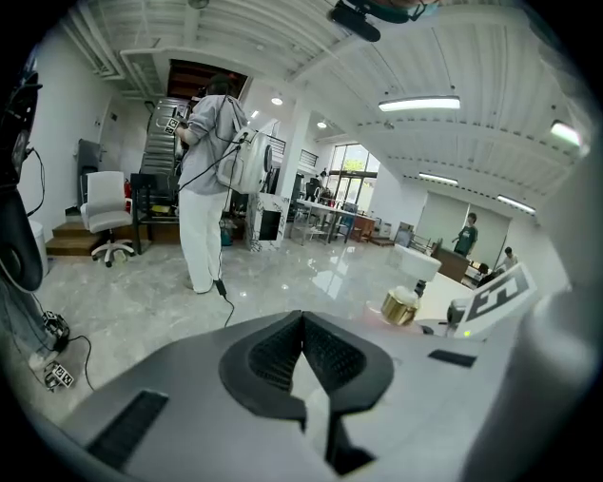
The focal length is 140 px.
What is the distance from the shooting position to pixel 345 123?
2634 millimetres

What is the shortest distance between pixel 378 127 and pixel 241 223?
11.535 ft

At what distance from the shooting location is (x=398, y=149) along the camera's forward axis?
3259 mm

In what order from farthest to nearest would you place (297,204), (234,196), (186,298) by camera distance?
(297,204) → (234,196) → (186,298)

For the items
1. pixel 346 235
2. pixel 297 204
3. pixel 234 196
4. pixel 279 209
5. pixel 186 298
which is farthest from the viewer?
pixel 346 235

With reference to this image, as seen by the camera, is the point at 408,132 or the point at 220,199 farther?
the point at 408,132

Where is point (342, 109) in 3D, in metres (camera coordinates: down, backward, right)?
(-2.815, -2.372, 0.882)

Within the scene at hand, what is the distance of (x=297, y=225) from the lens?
3.02 metres

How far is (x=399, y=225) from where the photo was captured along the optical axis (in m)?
5.04

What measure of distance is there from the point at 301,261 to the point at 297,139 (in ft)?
6.78

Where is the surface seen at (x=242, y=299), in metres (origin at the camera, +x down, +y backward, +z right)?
(0.488, -1.091, -0.490)

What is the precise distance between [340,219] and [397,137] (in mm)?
2641

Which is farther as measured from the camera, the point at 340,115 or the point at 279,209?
the point at 340,115

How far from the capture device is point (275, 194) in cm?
255.2

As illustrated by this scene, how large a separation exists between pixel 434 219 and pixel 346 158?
4.11 m

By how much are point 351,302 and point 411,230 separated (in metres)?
5.16

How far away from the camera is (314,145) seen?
533.3cm

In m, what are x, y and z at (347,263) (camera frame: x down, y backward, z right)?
(0.397, -2.407, 0.798)

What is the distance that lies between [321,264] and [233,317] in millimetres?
1470

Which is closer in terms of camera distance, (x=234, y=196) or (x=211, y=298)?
(x=211, y=298)

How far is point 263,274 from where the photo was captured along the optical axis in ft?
5.02

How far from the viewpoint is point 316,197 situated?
9.982 ft

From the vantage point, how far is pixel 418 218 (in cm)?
458.1
